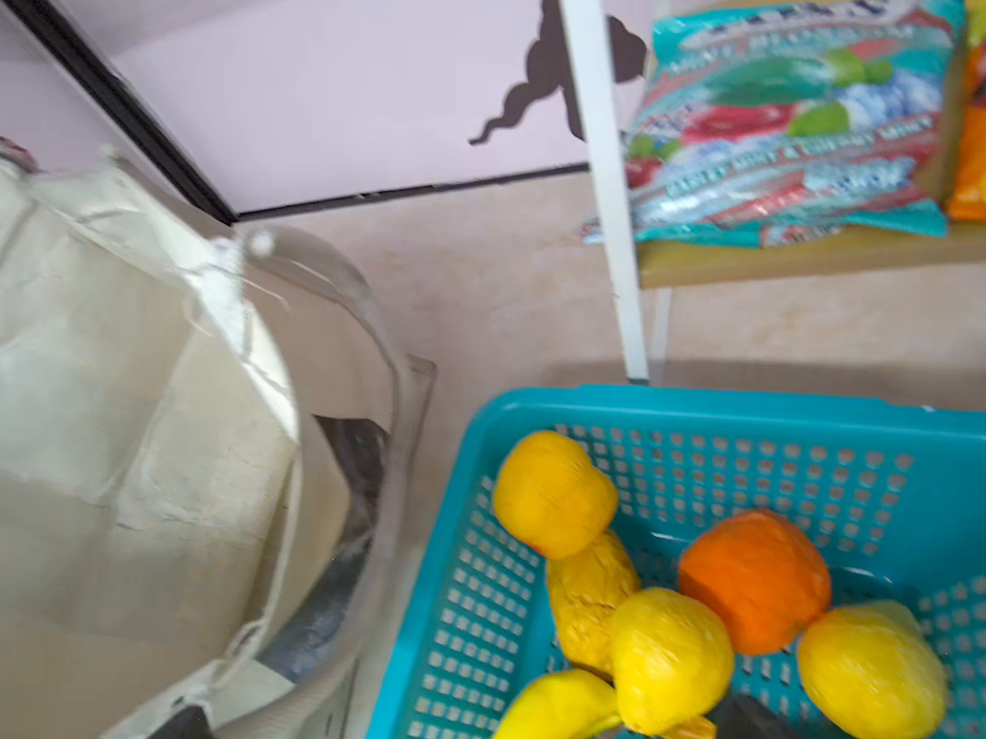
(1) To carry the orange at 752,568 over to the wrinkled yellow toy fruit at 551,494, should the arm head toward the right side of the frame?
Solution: no
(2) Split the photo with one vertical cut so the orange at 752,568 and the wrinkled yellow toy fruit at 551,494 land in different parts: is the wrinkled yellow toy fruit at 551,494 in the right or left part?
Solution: left
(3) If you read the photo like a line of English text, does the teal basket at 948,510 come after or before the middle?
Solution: after
